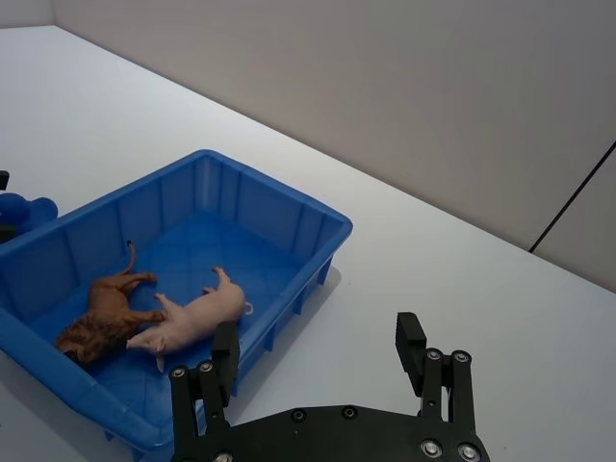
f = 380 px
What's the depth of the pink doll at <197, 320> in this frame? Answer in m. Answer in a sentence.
In this image, the depth of the pink doll at <197, 320> is roughly 0.288 m.
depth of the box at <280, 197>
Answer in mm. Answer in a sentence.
From the viewpoint of this photo, the box at <280, 197> is 368 mm away.
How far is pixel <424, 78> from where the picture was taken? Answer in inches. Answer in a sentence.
The range from the camera to pixel <424, 78> is 18.5 in.
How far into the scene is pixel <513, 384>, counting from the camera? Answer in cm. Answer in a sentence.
The estimated depth of pixel <513, 384> from the camera is 33.8 cm.
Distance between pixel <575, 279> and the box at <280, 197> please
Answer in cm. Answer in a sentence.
The direct distance between pixel <575, 279> and the box at <280, 197> works out to 39.2 cm.
